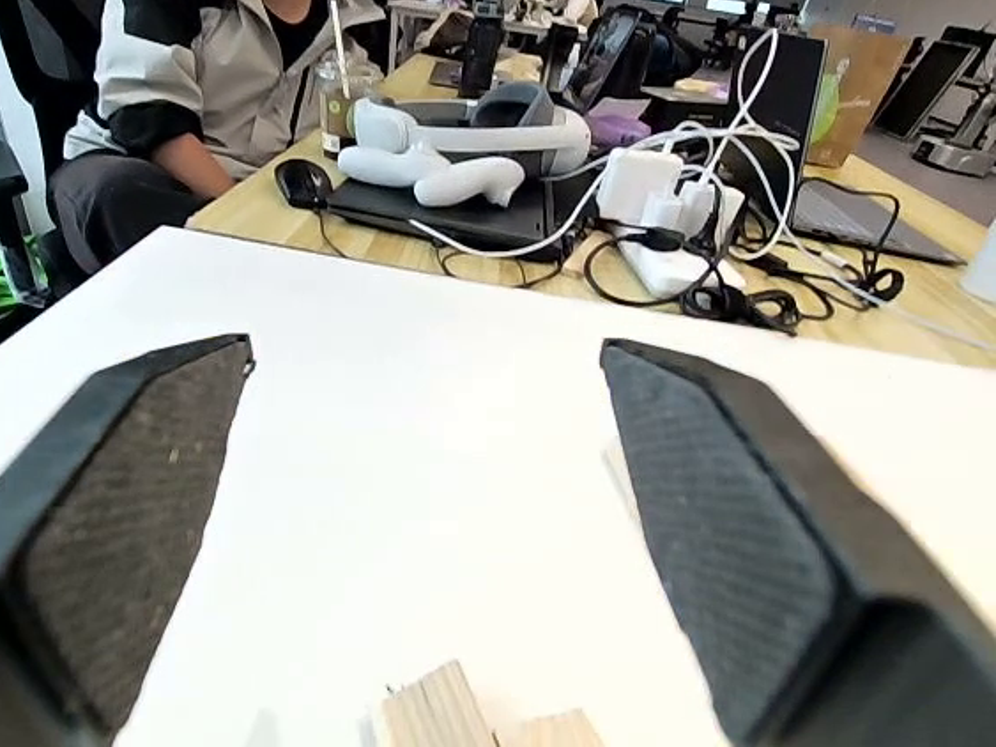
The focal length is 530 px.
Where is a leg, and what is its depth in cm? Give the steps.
Location: (114, 199)
Endpoints: (63, 227), (165, 171)
Span in the image = √((165 - 63)² + (227 - 171)²) = 116 px
True span ≈ 16.8 cm
Distance from the camera = focal length · true span / span in the image = 530 · 16.8 / 116 = 76.8 cm
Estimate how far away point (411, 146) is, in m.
0.63
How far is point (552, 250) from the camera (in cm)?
59.0
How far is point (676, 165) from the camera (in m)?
0.59
